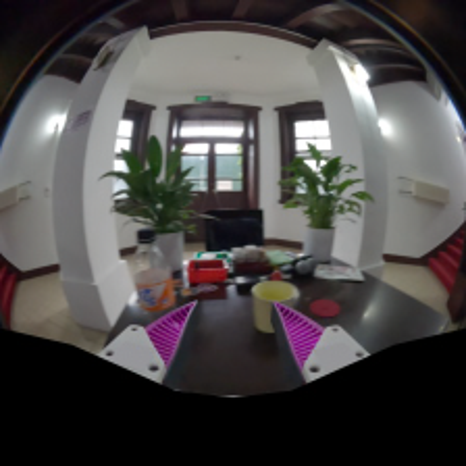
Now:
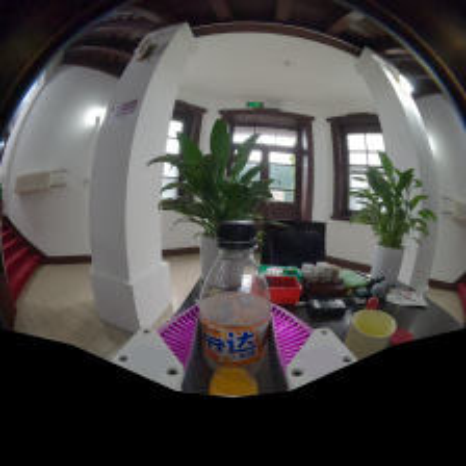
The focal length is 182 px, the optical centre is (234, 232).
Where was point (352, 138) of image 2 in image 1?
[300, 125]
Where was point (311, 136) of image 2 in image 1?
[257, 125]
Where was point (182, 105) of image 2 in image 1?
[132, 103]
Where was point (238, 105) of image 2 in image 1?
[186, 100]
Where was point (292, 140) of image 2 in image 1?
[239, 130]
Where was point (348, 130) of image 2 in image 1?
[296, 117]
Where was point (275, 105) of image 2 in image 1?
[223, 97]
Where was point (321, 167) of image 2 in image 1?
[267, 155]
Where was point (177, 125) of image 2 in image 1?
[128, 124]
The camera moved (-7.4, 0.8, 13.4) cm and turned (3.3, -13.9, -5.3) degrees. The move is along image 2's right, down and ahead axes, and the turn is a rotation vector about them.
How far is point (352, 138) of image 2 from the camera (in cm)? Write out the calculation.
Match in image 1: (300, 125)
Lens distortion: too large to triangulate
Estimated depth ≈ 276.7 cm
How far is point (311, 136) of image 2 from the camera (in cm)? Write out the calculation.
Match in image 1: (257, 125)
Lens distortion: too large to triangulate
Estimated depth ≈ 310.5 cm
